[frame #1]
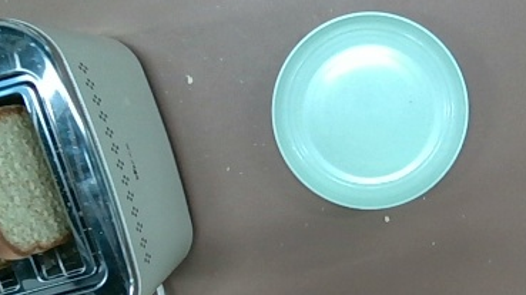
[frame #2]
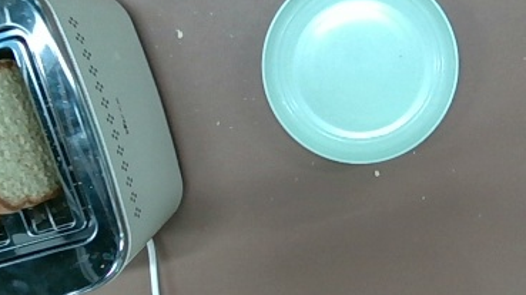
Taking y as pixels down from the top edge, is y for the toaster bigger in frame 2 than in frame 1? no
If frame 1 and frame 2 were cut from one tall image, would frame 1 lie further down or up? up
